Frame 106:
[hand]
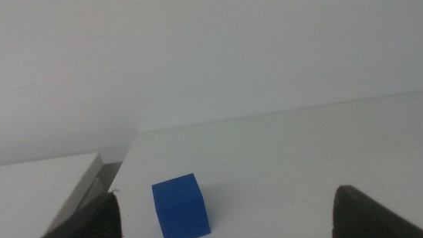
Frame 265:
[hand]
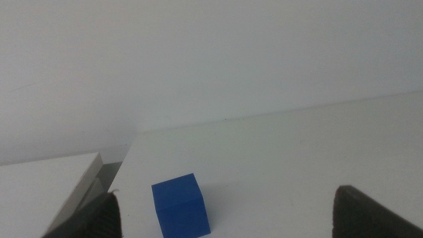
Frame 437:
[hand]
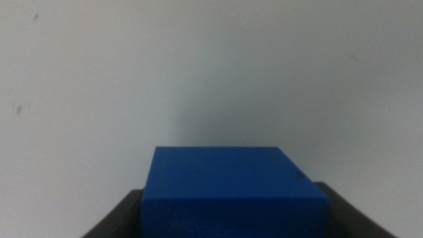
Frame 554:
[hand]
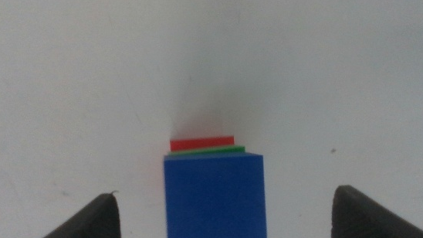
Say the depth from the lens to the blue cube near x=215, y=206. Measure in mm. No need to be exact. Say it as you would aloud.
One hundred eighty millimetres
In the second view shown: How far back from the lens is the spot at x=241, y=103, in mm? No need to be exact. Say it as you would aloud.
Six hundred thirty-four millimetres
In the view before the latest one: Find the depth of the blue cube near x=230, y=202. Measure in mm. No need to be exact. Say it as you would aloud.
One hundred millimetres
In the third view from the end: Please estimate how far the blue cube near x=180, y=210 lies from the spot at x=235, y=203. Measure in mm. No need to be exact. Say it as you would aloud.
Ninety-one millimetres
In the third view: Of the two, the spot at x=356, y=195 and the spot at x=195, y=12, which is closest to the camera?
The spot at x=195, y=12
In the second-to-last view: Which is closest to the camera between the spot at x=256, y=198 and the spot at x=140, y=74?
The spot at x=256, y=198
